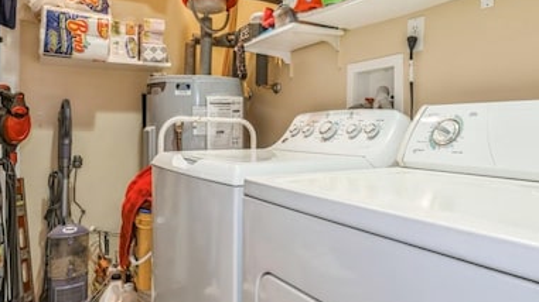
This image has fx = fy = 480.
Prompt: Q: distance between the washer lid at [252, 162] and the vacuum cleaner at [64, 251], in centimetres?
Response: 155.0 cm

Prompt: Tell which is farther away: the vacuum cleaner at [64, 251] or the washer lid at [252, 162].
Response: the vacuum cleaner

